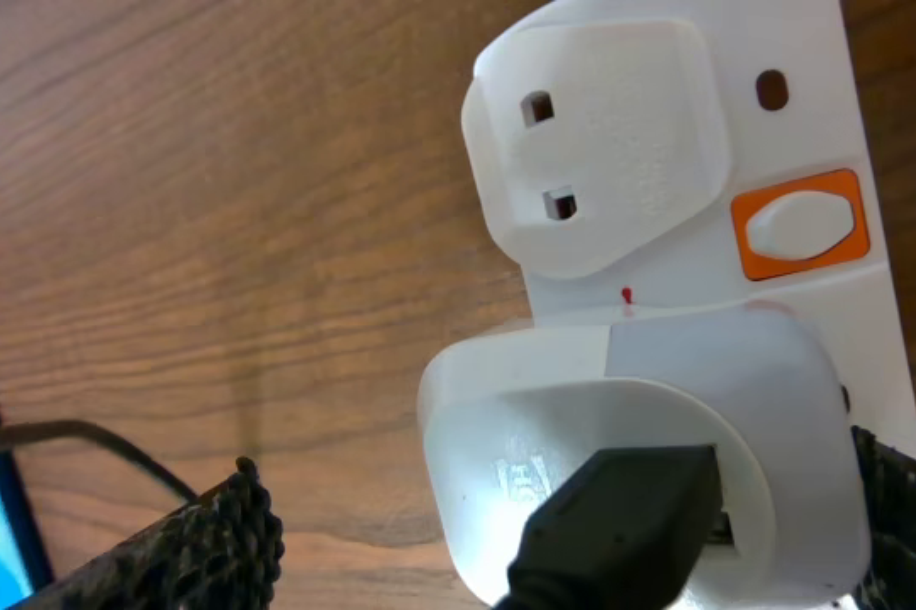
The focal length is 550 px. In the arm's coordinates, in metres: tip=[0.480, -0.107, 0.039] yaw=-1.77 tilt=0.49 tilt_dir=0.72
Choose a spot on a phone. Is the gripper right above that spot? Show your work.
Phone: at (19, 570)
Spot straight below the gripper: (524, 504)
Offset right in the picture ~ -0.292 m
Offset up in the picture ~ -0.124 m
Picture right, in the arm's axes = (cos(yaw), sin(yaw)) = (cos(-1.77), sin(-1.77)) = (-0.198, -0.980)
Picture up, in the arm's axes = (-sin(yaw), cos(yaw)) = (0.980, -0.198)
Move = offset right * picture right + offset up * picture up = -0.292 * (-0.198, -0.980) + (-0.124) * (0.980, -0.198) = (-0.064, 0.311) m
New position = tip + move = (0.480, -0.107) + (-0.064, 0.311) = (0.416, 0.204) m
Length of the move = sqrt((-0.064)**2 + 0.311**2) = 0.318 m
Lined up (within 0.02 m)? 0.318 >= 0.02, so no
